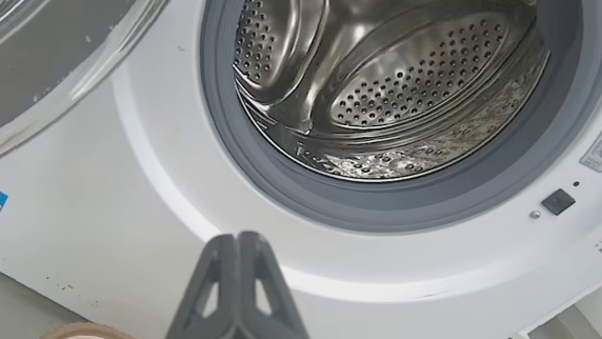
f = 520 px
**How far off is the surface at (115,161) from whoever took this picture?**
19.3 in

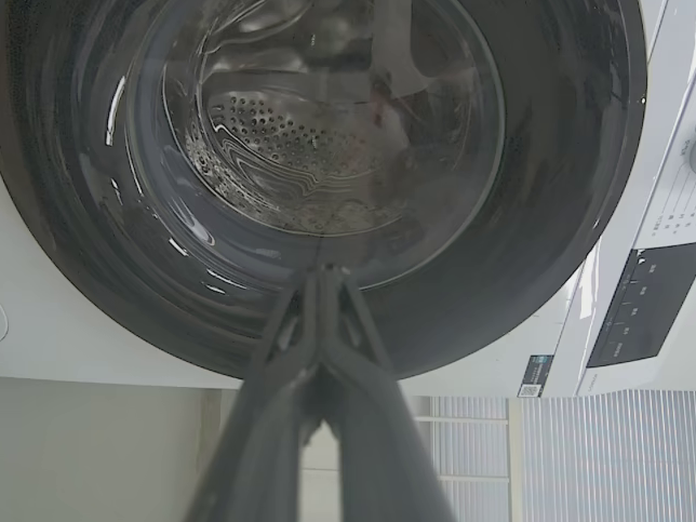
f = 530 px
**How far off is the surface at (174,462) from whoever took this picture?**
56.3 in

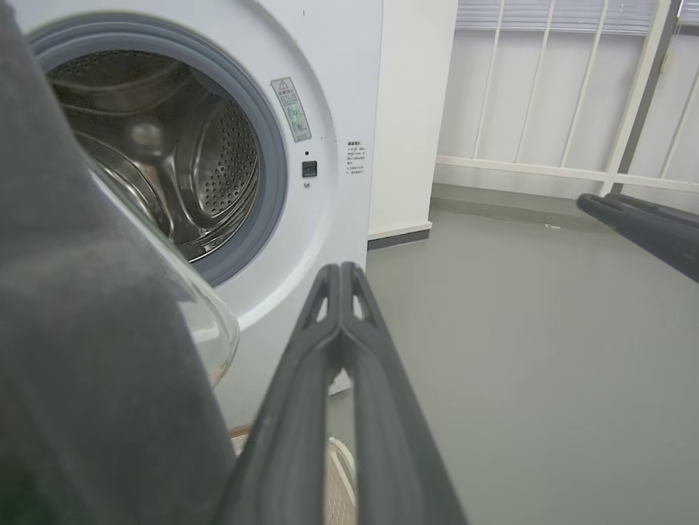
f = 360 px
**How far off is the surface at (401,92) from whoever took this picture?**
45.6 in

